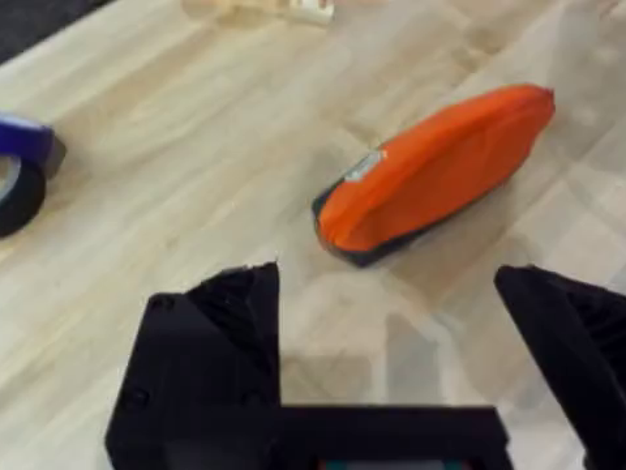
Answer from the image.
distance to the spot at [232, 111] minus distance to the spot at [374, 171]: 9.5 centimetres
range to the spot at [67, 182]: 42.1 centimetres
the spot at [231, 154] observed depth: 44.8 centimetres
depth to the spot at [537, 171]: 47.7 centimetres
